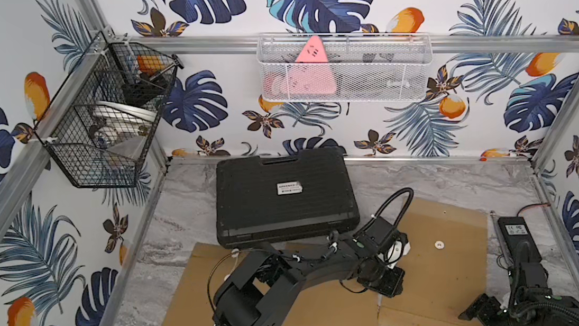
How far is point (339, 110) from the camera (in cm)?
114.7
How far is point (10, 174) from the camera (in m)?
0.666
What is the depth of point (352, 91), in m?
0.920
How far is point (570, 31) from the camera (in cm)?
95.1
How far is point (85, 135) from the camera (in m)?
0.831
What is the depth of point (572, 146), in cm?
111.4
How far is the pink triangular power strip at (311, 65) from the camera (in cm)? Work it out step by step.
Edge pixels: (311, 36), (311, 94)
Actual size ≈ 13.0 cm
Apparent size = 94 - 36 = 58 px
Focal length ≈ 390 px
Distance = focal length * actual size / apparent size = 390 * 13.0 / 58 = 87.4 cm
